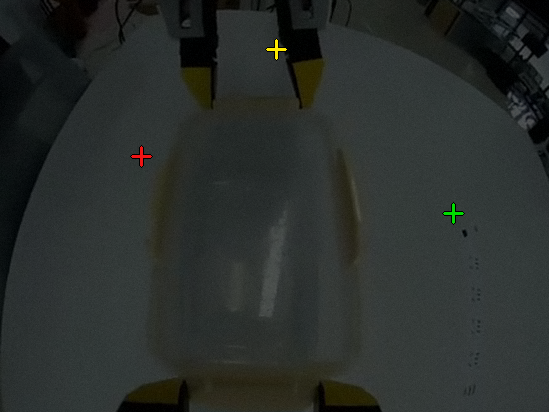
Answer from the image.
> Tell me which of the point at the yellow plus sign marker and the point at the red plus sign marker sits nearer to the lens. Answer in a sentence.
Between the point at the yellow plus sign marker and the point at the red plus sign marker, the lens is nearest to the point at the red plus sign marker.
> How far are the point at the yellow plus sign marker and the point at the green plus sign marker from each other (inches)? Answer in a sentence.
The segment joining the point at the yellow plus sign marker and the point at the green plus sign marker has a length of 14.8 in.
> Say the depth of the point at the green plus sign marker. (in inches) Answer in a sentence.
Relative to the camera, the point at the green plus sign marker sits at a depth of 11.8 in.
